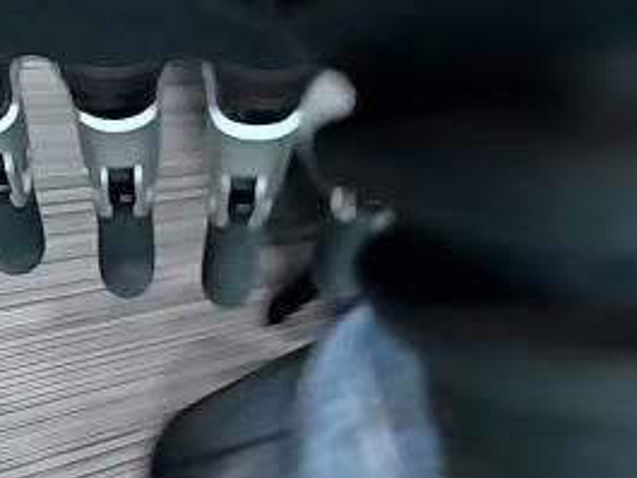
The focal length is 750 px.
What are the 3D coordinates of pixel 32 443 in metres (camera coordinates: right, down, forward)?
(-0.226, 0.157, 0.552)

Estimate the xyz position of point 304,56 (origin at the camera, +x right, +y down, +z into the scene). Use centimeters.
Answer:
(-0.2, -1.7, 7.9)

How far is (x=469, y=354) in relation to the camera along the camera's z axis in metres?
0.067

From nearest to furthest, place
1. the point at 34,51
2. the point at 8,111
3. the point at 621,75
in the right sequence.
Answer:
the point at 621,75
the point at 34,51
the point at 8,111

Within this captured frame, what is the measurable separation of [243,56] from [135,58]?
0.50 inches

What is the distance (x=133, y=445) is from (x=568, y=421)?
0.588 meters

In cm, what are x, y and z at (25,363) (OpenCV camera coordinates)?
(-23.5, 9.7, 57.2)

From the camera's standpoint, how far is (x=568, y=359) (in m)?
0.062

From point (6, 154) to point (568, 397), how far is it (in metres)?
0.121

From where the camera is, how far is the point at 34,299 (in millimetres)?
595

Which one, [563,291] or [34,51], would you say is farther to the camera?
[34,51]

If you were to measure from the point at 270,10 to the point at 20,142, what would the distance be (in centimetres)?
9.4

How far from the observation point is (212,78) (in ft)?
0.364

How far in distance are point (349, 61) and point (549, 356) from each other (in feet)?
0.097

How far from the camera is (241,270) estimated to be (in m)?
0.169

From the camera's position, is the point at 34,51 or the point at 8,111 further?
the point at 8,111

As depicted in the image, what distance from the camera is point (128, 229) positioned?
0.175m

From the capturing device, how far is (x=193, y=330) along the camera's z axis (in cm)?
67.7

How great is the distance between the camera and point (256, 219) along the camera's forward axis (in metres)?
0.158

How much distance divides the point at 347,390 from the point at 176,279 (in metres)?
0.303

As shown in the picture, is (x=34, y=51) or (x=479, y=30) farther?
(x=34, y=51)

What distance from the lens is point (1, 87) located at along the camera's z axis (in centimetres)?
11.9

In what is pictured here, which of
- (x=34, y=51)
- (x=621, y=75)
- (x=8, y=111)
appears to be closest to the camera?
(x=621, y=75)
